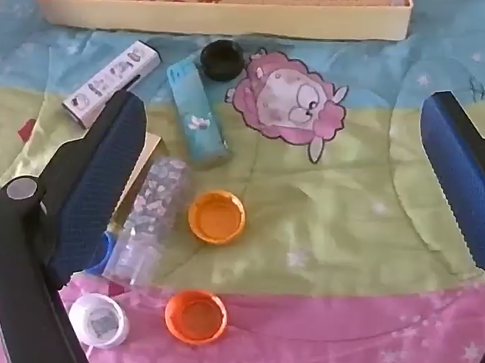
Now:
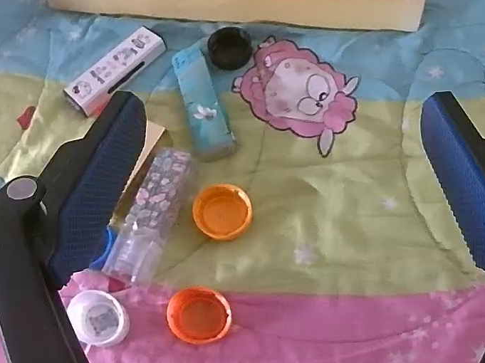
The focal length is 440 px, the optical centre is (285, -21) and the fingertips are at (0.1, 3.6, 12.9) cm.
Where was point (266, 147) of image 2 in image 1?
[259, 155]
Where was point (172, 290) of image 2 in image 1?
[171, 293]
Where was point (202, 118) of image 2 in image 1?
[196, 128]
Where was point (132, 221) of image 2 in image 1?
[131, 227]
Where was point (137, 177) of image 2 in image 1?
[135, 184]
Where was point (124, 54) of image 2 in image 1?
[121, 67]
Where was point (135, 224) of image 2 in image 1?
[133, 230]
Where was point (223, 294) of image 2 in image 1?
[219, 297]
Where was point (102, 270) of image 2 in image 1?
[102, 274]
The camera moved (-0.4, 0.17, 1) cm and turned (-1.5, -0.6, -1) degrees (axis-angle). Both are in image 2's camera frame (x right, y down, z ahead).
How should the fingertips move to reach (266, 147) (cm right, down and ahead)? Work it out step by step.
In image 1: (259, 155)
Lens distortion: too large to triangulate
Estimated depth: about 24.1 cm
Right of the camera: about -1.1 cm
Down from the camera: about 9.7 cm
From the fingertips = (right, down, depth) - fingertips = (-1.1, 9.7, 24.1) - (0.1, 3.6, 12.9) = (-1.2, 6.1, 11.2) cm
If I closed now, would that point be between the fingertips? no
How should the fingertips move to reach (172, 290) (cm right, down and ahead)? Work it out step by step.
In image 1: (171, 293)
Lens distortion: too large to triangulate
Estimated depth: about 17.4 cm
Right of the camera: about -5.6 cm
Down from the camera: about 15.5 cm
From the fingertips = (right, down, depth) - fingertips = (-5.6, 15.5, 17.4) - (0.1, 3.6, 12.9) = (-5.7, 11.9, 4.5) cm
If I closed now, would that point be between the fingertips? no
